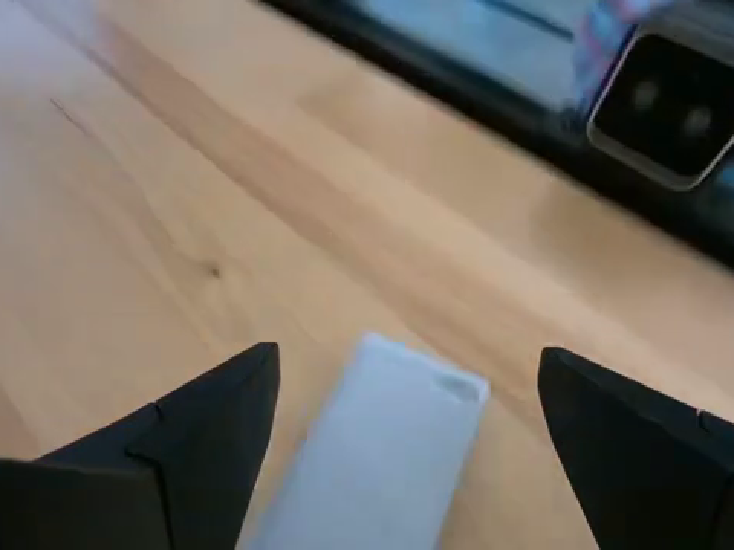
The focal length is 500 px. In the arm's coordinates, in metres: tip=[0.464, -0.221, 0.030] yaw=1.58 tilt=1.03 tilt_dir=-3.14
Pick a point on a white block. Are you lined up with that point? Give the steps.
White block: at (372, 449)
Spot straight below the gripper: (402, 391)
Error right in the picture ≈ -0.008 m
Error up in the picture ≈ -0.014 m
Picture right, in the arm's axes = (cos(yaw), sin(yaw)) = (cos(1.58), sin(1.58)) = (-0.009, 1.000)
Picture up, in the arm's axes = (-sin(yaw), cos(yaw)) = (-1.000, -0.009)
Move = error right * picture right + error up * picture up = -0.008 * (-0.009, 1.000) + (-0.014) * (-1.000, -0.009) = (0.014, -0.008) m
Goal = tip + move = (0.464, -0.221) + (0.014, -0.008) = (0.478, -0.229) m
Length of the move = sqrt(0.014^2 + (-0.008)^2) = 0.016 m
Lined up (within 0.02 m)? 0.016 < 0.02, so yes
